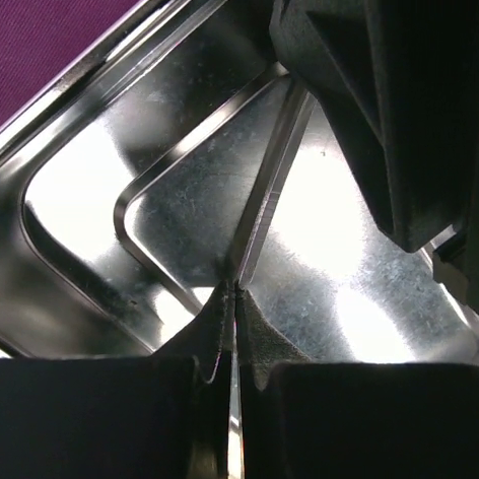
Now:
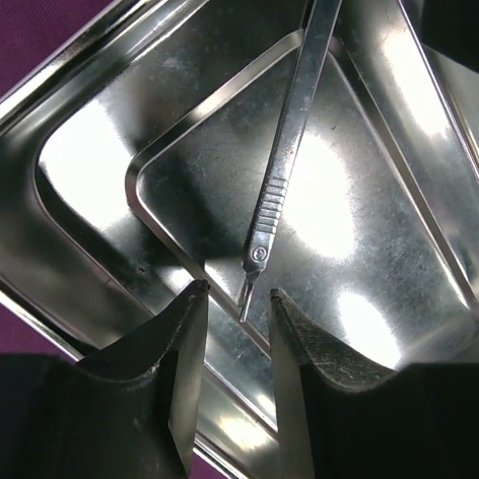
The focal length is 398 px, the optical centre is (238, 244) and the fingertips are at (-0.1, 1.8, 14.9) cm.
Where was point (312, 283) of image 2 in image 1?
[307, 310]
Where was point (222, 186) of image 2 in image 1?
[212, 216]
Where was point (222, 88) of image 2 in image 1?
[208, 120]
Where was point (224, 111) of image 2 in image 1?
[211, 142]
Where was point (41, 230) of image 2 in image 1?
[30, 270]
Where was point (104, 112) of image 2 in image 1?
[91, 146]
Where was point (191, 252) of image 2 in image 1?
[183, 283]
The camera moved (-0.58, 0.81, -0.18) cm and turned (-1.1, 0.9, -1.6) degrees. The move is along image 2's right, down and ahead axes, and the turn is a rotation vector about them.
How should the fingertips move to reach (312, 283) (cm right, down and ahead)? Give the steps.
In image 1: (307, 310)
Lens distortion: small
Corrected for the turn = (307, 310) rotated by (1.1, -0.9, 1.6) degrees = (299, 304)
Parallax in y = 304 - 283 = 21 px
Pixels from centre = 304 - 244 = 60 px
Depth = (focal length * move down - pixels from centre * move ahead) / parallax = (398 * 0.81 - 60 * (-0.18)) / 21 = (322.38 - (-10.8)) / 21 = 333.18 / 21 = 15.9 cm
Right of the camera = (x - centre x) * depth / focal length = (312 - 238) * 15.9 / 398 = 3.0 cm
Down from the camera = (y - centre y) * depth / focal length = (283 - 244) * 15.9 / 398 = 1.6 cm
From the fingertips = (right, down, depth) - fingertips = (3.0, 1.6, 15.9) - (-0.1, 1.8, 14.9) = (3.1, -0.2, 1.0) cm
Would the fingertips close on that exact spot? maybe
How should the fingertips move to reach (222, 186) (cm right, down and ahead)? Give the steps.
In image 1: (212, 216)
Lens distortion: small
Corrected for the turn = (212, 216) rotated by (1.1, -0.9, 1.6) degrees = (207, 207)
Parallax in y = 207 - 186 = 21 px
Pixels from centre = 207 - 244 = -37 px
Depth = (focal length * move down - pixels from centre * move ahead) / parallax = (398 * 0.81 - (-37) * (-0.18)) / 21 = (322.38 - 6.66) / 21 = 315.72 / 21 = 15.0 cm
Right of the camera = (x - centre x) * depth / focal length = (222 - 238) * 15.0 / 398 = -0.6 cm
Down from the camera = (y - centre y) * depth / focal length = (186 - 244) * 15.0 / 398 = -2.2 cm
From the fingertips = (right, down, depth) - fingertips = (-0.6, -2.2, 15.0) - (-0.1, 1.8, 14.9) = (-0.5, -4.0, 0.1) cm
Would the fingertips close on that exact spot? no
